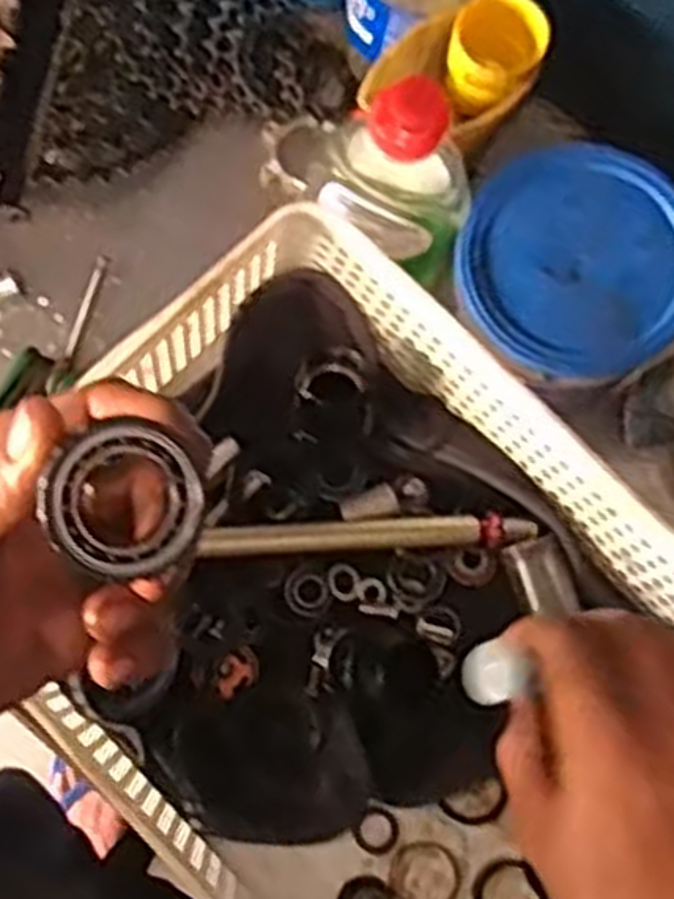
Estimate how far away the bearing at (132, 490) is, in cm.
29.4
